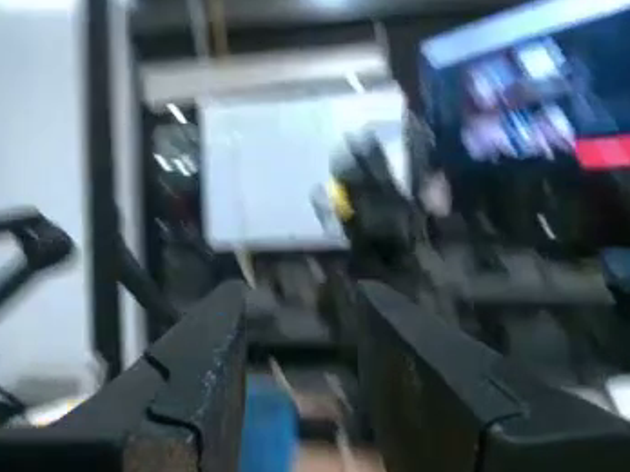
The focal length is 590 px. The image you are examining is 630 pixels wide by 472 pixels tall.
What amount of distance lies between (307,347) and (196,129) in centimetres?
211.6

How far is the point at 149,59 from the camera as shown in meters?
2.938

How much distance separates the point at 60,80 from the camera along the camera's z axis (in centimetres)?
212.0

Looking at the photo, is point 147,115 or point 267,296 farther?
point 147,115

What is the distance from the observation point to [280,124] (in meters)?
2.859

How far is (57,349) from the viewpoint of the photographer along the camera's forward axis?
2378mm

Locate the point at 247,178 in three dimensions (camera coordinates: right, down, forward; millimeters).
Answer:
(-339, -286, 2912)

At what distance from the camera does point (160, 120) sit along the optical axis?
2.968 metres

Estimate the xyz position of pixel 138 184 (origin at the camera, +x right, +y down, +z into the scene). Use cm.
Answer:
(-92.7, -27.2, 301.5)

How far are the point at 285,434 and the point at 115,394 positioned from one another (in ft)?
1.844

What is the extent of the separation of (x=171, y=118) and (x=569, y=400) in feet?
10.014

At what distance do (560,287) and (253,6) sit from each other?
2267 millimetres

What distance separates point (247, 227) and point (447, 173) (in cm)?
161.3

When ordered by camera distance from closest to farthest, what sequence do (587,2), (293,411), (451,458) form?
(451,458) → (293,411) → (587,2)

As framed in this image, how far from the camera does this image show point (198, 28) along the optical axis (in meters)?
2.861

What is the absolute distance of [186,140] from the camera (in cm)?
295.4

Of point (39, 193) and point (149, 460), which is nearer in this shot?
point (149, 460)

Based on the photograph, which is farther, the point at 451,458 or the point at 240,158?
the point at 240,158

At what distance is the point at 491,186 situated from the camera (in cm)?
139.3

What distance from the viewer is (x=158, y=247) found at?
9.872 ft

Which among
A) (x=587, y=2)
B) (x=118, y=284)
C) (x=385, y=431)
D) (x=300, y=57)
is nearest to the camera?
(x=385, y=431)

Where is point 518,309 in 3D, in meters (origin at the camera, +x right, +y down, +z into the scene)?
(0.327, 0.118, 1.006)

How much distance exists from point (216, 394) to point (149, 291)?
0.733 metres
